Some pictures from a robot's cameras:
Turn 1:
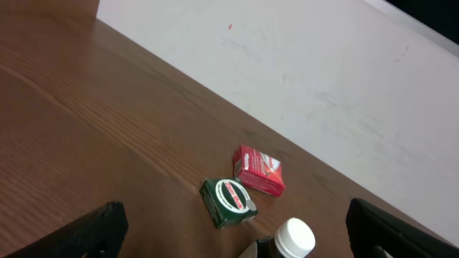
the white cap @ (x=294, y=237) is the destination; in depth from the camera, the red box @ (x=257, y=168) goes closer
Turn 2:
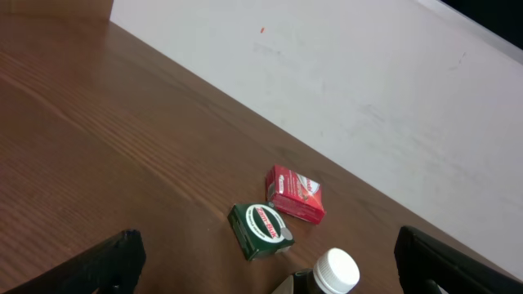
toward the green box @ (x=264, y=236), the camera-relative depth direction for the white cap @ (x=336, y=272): farther
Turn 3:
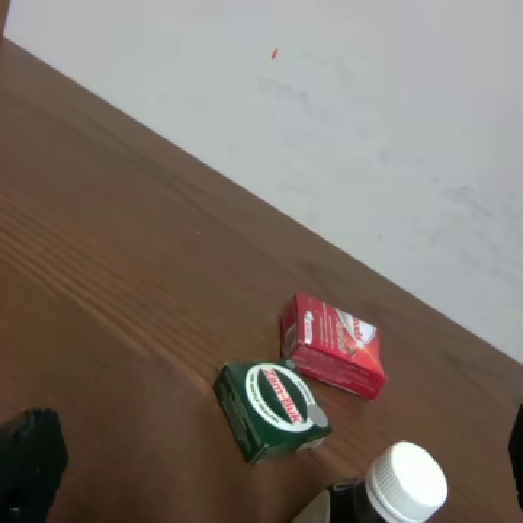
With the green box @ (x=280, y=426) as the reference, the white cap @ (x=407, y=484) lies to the right in the picture.
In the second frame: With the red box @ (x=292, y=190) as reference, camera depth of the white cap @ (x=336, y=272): closer.
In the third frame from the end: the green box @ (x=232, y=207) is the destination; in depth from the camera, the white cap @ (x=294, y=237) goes farther
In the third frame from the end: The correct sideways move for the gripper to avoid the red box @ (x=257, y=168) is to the left.
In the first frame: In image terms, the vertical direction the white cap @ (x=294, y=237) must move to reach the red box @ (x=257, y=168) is up.
